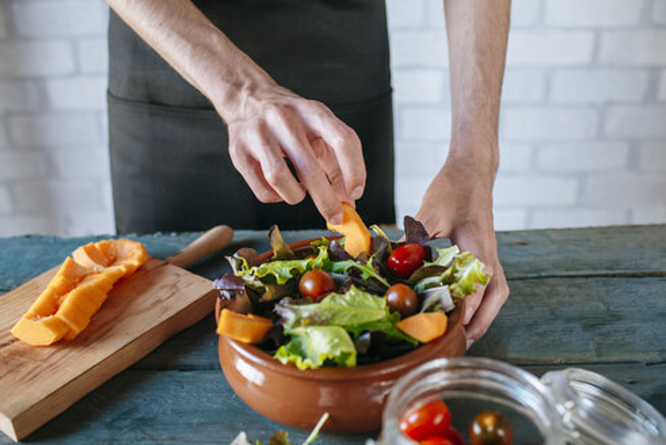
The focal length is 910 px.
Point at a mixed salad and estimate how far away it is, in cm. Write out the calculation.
Position in the image: (345, 296)
Edge pixels: (223, 310), (488, 277)
Span in pixels = √((488 − 223)² + (310 − 277)²) = 267 px
True span ≈ 24.5 cm
Depth = focal length × true span / span in pixels = 910 × 24.5 / 267 = 83.5 cm
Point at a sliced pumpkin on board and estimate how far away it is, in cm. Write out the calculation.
Position in the image: (79, 291)
Edge pixels: (23, 341), (136, 242)
Span in pixels = √((136 − 23)² + (341 − 242)²) = 150 px
True span ≈ 16.2 cm
Depth = focal length × true span / span in pixels = 910 × 16.2 / 150 = 98.3 cm
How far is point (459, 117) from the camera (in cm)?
118.7
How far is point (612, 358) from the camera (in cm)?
91.6
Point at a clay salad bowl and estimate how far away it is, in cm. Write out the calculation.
Position in the image: (324, 384)
Edge pixels: (227, 379), (463, 354)
Span in pixels = √((463 − 227)² + (379 − 354)²) = 237 px
True span ≈ 20.4 cm
Depth = focal length × true span / span in pixels = 910 × 20.4 / 237 = 78.3 cm
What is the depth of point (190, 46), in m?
1.002
